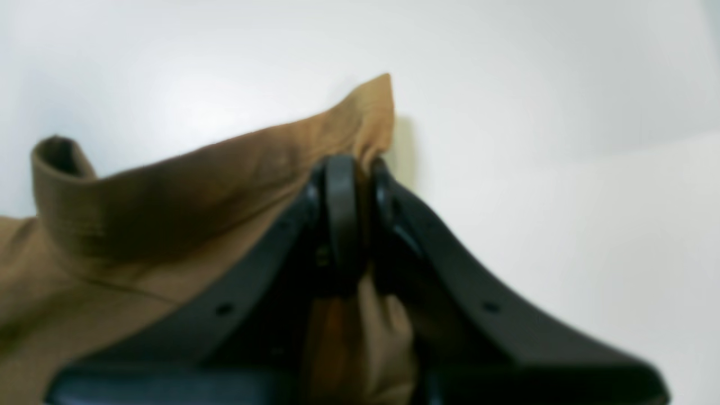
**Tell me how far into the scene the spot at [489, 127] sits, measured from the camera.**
Around 12.7 centimeters.

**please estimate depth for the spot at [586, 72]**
Close to 12.9 centimeters.

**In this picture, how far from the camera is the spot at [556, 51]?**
Around 13.1 centimeters.

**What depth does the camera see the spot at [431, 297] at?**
The camera is 7.3 centimeters from the spot at [431, 297].

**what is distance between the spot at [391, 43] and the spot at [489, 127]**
Somewhere around 5.6 centimeters.

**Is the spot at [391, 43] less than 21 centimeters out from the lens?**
yes

